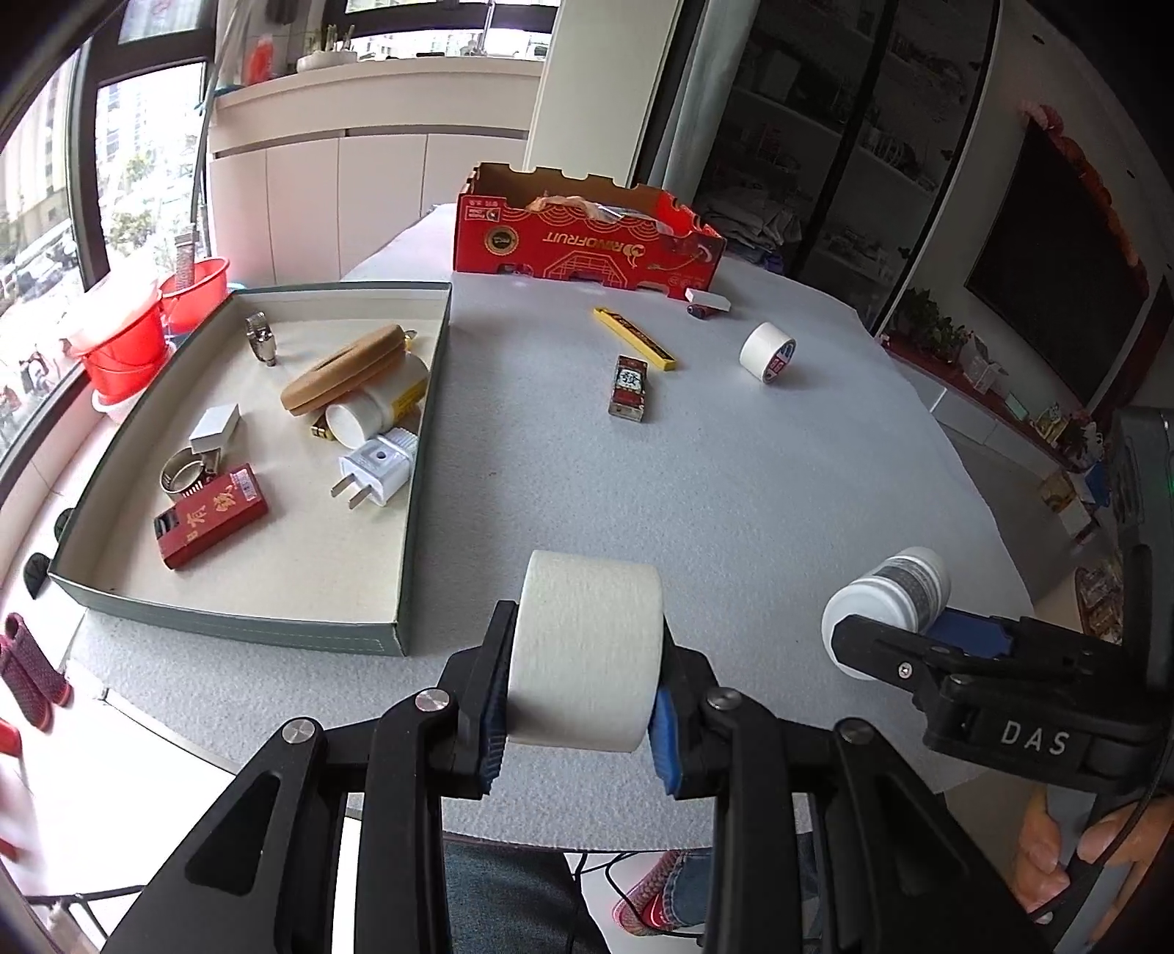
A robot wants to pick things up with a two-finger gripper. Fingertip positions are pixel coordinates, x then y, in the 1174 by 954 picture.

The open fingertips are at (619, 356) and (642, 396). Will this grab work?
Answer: No

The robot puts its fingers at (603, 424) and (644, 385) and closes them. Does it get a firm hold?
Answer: No

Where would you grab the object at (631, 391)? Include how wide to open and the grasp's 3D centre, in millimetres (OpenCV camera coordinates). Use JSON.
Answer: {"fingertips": [[598, 381], [655, 397]], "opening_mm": 44, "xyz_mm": [38, -83, 329]}

